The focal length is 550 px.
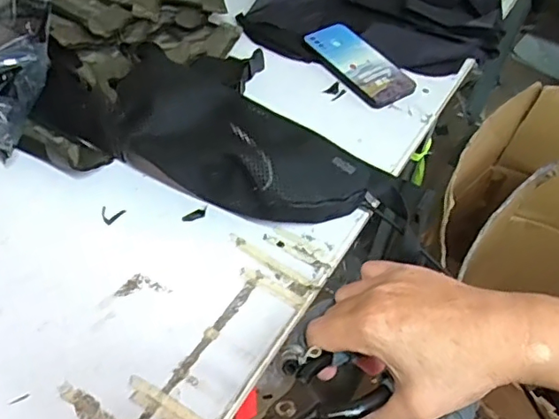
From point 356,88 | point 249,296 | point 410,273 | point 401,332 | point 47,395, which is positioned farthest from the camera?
point 356,88

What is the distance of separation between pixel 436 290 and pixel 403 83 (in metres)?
0.439

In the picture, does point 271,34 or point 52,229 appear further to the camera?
point 271,34

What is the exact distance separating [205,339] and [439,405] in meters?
0.232

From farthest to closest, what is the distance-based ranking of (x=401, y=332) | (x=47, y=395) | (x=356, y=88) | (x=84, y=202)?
(x=356, y=88), (x=84, y=202), (x=47, y=395), (x=401, y=332)

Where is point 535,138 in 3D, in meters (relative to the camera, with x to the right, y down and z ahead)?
(0.568, -0.158, 1.216)

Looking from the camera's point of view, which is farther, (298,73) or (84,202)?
(298,73)

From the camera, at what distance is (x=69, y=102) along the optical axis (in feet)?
2.014

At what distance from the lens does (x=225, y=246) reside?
21.57 inches

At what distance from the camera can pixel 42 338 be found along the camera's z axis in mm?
469

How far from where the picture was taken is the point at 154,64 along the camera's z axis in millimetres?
610

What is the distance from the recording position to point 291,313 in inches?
19.97

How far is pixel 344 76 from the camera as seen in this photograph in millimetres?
721

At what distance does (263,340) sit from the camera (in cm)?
48.4

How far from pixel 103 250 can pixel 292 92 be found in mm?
325

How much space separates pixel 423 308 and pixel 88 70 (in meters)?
0.476

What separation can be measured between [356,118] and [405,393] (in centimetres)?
43.8

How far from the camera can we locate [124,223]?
55.4 cm

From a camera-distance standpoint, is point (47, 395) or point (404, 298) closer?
point (404, 298)

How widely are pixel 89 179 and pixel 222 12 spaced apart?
31.7cm

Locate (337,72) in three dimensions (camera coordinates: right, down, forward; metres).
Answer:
(0.077, -0.183, 0.728)

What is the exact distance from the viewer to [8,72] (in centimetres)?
56.6

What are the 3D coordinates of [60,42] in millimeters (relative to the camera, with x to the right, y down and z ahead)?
(-238, -181, 595)
